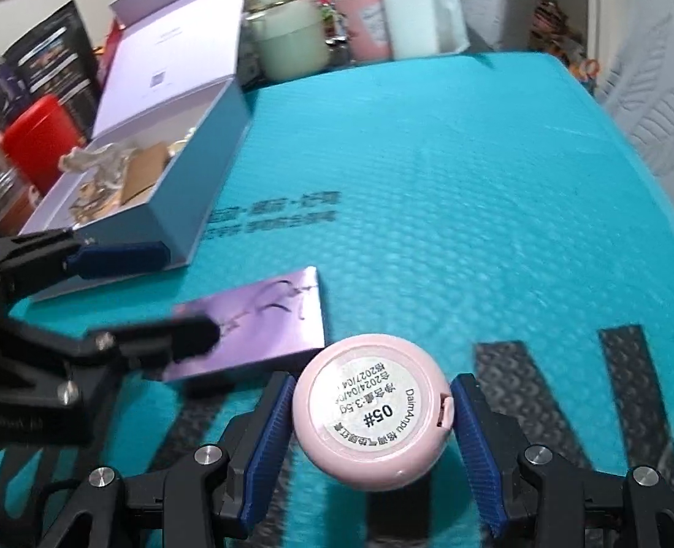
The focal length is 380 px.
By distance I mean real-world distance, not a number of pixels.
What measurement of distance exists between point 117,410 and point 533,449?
216 mm

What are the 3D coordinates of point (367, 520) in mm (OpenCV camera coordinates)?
(10, 95, 123)

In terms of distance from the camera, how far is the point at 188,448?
6.40 inches

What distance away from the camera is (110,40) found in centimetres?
41.6

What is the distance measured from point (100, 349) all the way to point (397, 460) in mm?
98

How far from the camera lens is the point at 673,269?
0.143m

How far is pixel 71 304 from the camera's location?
0.273 meters

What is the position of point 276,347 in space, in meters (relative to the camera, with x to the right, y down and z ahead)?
(-0.028, 0.033, 0.169)

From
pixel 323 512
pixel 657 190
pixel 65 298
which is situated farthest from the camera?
pixel 65 298

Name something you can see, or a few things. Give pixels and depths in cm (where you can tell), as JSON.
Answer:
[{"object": "round pink compact", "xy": [375, 412], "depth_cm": 10.2}, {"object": "green pot", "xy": [289, 40], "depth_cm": 41.2}, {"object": "red tin", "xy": [47, 137]}, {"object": "teal mat", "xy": [443, 181], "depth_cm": 23.9}]

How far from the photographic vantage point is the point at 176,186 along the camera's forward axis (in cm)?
24.8

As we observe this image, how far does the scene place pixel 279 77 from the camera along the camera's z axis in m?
0.450

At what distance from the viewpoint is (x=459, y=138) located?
26.6 cm

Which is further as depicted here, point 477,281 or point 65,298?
point 65,298

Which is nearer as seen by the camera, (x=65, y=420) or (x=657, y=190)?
(x=65, y=420)

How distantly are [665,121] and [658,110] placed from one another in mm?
18

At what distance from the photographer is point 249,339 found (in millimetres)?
176

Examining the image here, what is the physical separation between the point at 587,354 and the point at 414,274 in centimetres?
9.8
